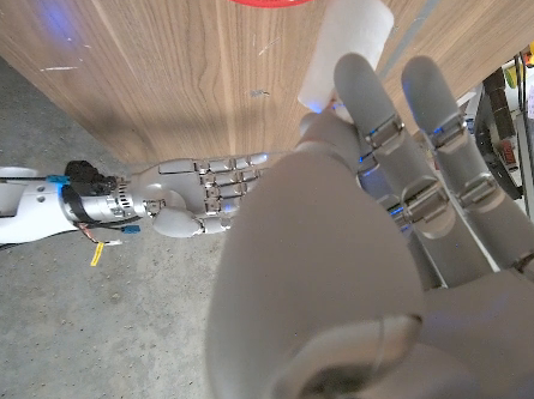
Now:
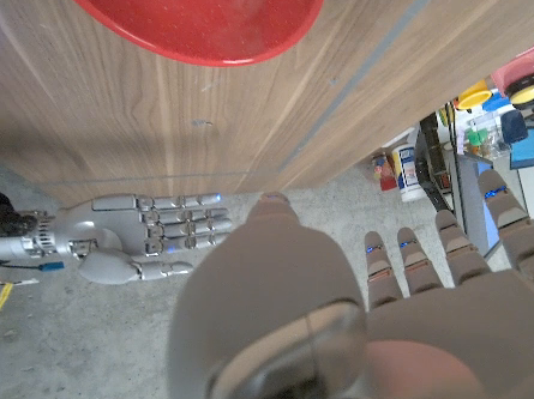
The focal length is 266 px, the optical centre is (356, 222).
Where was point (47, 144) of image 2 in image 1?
[133, 123]
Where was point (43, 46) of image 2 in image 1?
[123, 12]
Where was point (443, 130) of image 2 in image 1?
[511, 92]
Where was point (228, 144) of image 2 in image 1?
[284, 118]
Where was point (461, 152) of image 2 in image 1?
[533, 117]
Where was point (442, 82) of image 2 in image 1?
[516, 22]
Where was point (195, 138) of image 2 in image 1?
[253, 112]
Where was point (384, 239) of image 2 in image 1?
hidden
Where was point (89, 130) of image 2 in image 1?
[164, 106]
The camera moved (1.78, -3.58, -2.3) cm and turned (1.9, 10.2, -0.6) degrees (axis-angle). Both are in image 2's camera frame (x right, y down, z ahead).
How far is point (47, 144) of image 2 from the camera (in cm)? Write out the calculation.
Match in image 1: (133, 123)
Lens distortion: small, but non-square pixels can throw off triangulation
Depth ≈ 39.8 cm
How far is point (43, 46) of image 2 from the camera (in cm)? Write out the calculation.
Match in image 1: (123, 12)
Lens distortion: small, but non-square pixels can throw off triangulation
Depth ≈ 25.1 cm
